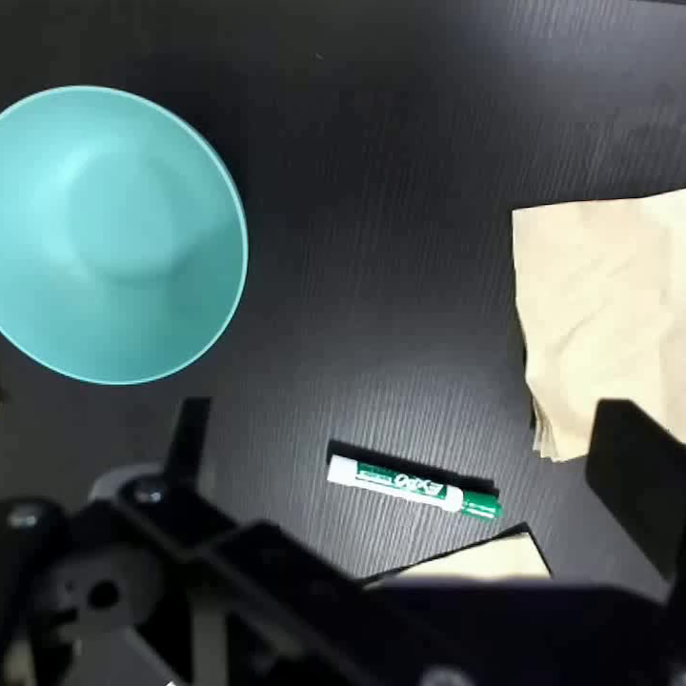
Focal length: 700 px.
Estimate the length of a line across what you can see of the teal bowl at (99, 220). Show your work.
Physical size: about 17.1 cm
Edge pixels: (100, 88), (100, 383)
Apparent size = 383 - 88 = 295 px
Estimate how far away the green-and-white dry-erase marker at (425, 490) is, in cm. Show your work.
Physical size: about 12.3 cm
Edge pixels: (329, 467), (501, 509)
Apparent size = sqrt((501 - 329)^2 + (509 - 467)^2) = 177 px
Depth = focal length * physical size / apparent size = 700 * 12.3 / 177 = 48.6 cm
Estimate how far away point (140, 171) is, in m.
0.450
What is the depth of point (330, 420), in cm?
49.0
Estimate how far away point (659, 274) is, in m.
0.419
